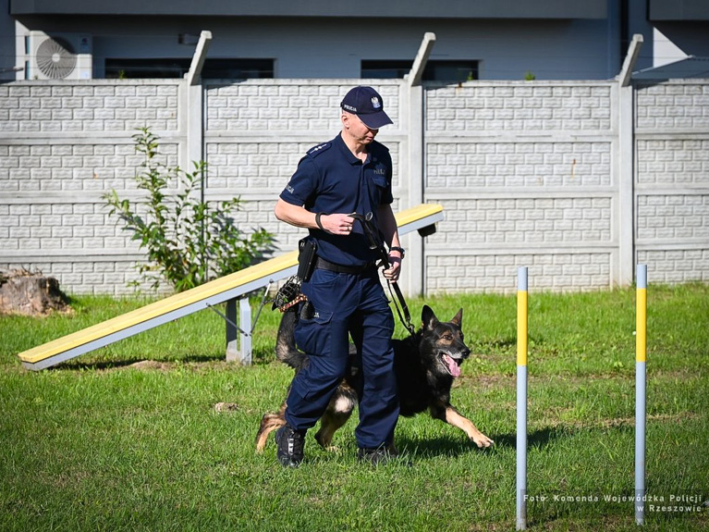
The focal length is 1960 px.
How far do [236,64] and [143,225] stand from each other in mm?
8444

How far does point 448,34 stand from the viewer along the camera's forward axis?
109 feet

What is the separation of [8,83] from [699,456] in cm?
1503

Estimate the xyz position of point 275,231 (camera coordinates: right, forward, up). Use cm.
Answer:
(-102, 2537, 44)

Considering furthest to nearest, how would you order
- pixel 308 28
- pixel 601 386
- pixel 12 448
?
pixel 308 28, pixel 601 386, pixel 12 448

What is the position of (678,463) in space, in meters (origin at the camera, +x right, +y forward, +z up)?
(1.82, 10.99, -1.10)

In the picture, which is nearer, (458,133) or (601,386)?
(601,386)

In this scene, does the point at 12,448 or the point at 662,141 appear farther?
the point at 662,141

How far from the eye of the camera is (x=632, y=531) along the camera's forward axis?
28.7 ft

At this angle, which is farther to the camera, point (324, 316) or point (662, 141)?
point (662, 141)

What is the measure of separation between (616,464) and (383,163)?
2.13 meters

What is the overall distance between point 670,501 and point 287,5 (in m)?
22.7

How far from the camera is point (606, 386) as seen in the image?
15.7m

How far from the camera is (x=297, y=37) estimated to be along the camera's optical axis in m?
32.7

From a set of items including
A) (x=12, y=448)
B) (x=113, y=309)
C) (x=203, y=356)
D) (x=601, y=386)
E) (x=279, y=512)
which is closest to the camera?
(x=279, y=512)

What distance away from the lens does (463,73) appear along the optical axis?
110ft

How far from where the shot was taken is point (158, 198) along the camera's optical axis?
2441 cm

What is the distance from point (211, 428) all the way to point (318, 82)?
12909 millimetres

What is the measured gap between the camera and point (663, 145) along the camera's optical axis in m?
26.5

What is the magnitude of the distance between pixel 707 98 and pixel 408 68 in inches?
299

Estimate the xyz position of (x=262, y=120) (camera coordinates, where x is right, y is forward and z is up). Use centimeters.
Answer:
(-117, 2515, 186)

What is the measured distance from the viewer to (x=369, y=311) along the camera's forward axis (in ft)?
35.6

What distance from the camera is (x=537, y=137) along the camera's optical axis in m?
25.9
